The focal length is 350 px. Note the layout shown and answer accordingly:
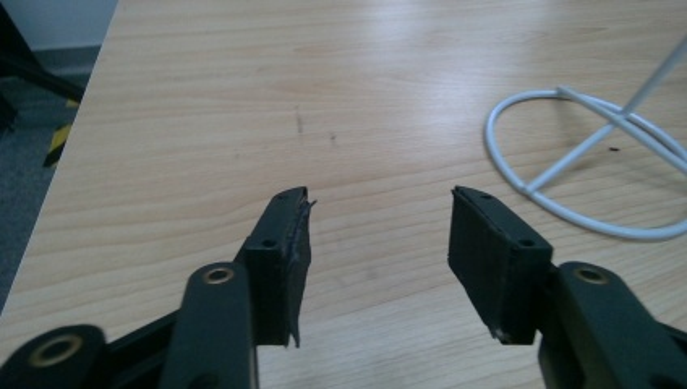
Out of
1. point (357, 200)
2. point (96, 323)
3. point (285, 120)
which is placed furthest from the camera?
point (285, 120)

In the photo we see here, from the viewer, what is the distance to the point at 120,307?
161mm

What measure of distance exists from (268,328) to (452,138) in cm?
20.2

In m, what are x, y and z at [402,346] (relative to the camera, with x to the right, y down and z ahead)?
(0.026, 0.067, 0.154)

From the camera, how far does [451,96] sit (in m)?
0.275

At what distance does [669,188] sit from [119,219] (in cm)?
33.1

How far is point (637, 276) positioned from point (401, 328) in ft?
0.425

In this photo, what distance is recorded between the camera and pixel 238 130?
0.240 meters

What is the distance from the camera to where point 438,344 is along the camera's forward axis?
0.511 feet

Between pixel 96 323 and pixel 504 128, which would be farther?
pixel 504 128

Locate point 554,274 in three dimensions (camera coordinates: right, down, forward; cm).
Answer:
(4.2, 1.6, 7.0)

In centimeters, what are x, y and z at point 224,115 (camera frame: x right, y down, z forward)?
(-8.5, -5.6, 24.9)

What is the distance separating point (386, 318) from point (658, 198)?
0.191 m

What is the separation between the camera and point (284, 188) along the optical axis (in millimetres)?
209

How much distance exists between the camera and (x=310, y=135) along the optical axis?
240 mm

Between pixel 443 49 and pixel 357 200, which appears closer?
pixel 357 200

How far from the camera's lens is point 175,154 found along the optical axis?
22.3 cm

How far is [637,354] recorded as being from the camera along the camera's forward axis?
0.050 meters

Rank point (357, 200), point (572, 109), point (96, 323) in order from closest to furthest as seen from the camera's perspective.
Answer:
point (96, 323) → point (357, 200) → point (572, 109)

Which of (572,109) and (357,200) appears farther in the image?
(572,109)

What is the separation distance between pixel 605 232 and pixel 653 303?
4.0 centimetres

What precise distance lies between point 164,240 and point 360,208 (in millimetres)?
107

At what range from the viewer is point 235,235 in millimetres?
187
